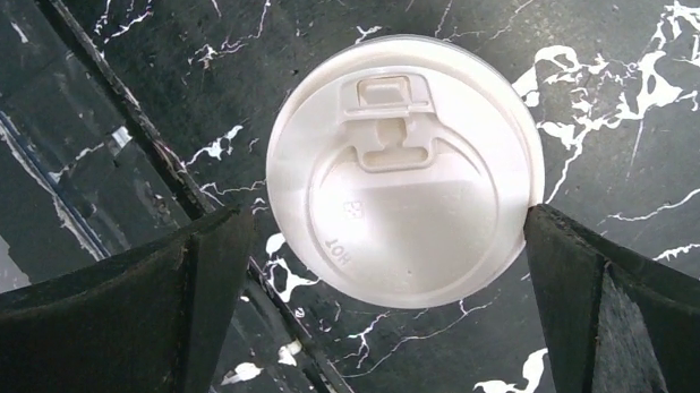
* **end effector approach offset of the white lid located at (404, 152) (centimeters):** 1
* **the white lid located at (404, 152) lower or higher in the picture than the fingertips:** higher
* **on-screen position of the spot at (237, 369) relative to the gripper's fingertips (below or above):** below
